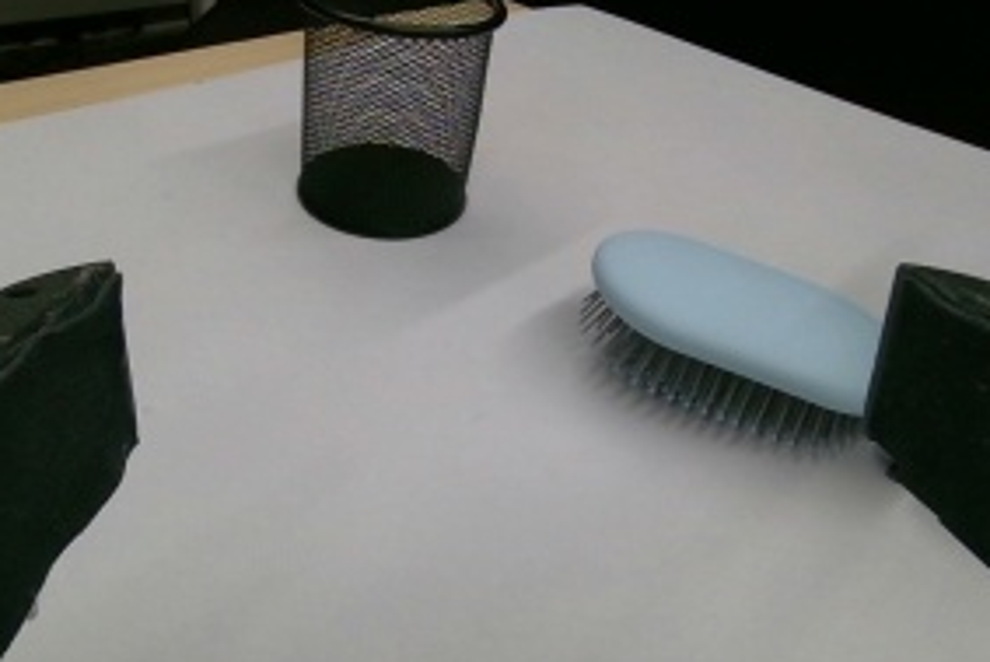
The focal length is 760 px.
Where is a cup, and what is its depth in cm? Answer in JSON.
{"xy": [407, 190], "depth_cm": 33.6}
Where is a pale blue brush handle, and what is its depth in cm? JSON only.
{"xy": [725, 309], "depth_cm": 27.0}
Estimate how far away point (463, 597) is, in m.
0.211
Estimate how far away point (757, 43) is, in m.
1.105
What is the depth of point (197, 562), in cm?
20.9
